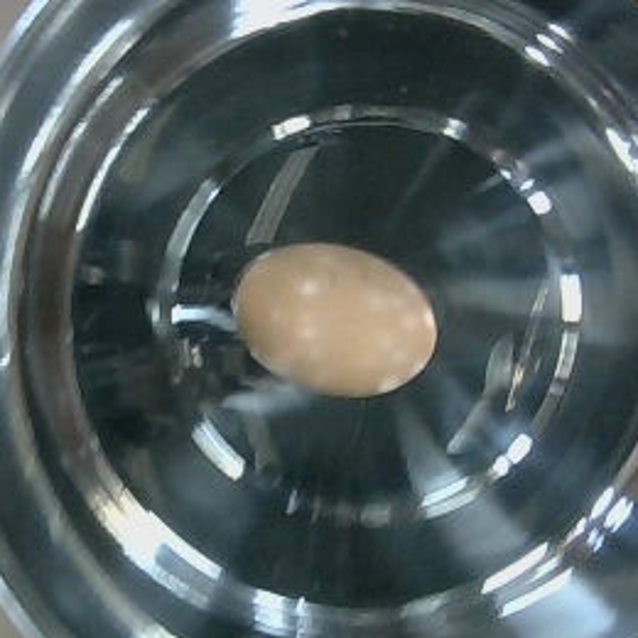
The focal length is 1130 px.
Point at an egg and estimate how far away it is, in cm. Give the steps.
Location: (332, 317)
Edge pixels: (237, 287), (432, 352)
Apparent size = √((432 - 237)² + (352 - 287)²) = 206 px
True size ≈ 6.0 cm
Distance = focal length × true size / apparent size = 1130 × 6.0 / 206 = 32.9 cm
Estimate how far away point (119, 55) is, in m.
0.276
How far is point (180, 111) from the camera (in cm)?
32.4
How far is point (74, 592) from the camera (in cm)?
28.0
